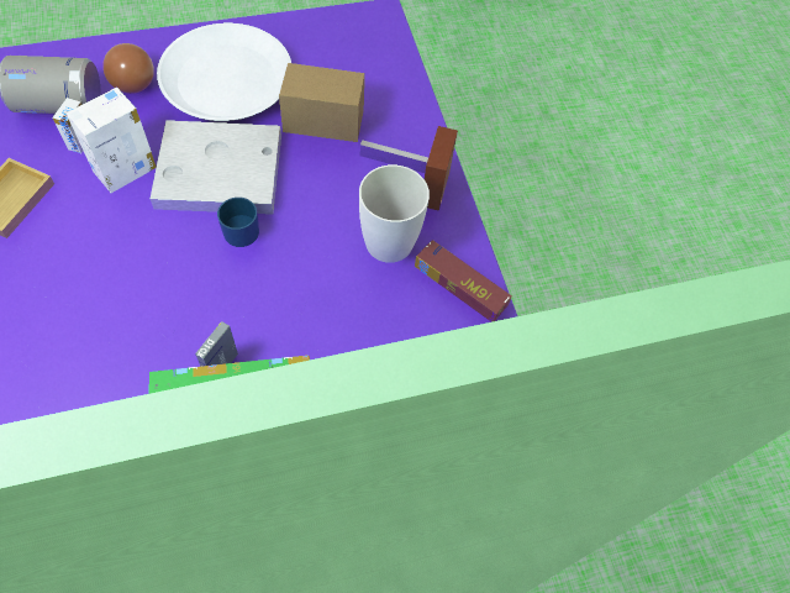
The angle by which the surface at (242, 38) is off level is 40°.
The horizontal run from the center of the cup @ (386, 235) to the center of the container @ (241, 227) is 190mm.
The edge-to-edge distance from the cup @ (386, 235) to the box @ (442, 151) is 31mm.
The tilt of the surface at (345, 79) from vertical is 90°.
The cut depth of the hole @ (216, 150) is 6mm.
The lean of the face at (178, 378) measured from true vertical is 90°.
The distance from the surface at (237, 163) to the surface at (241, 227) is 117mm.
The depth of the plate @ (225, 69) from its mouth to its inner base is 19mm.
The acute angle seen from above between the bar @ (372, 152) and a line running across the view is 16°.
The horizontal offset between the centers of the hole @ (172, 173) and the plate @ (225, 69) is 191mm.
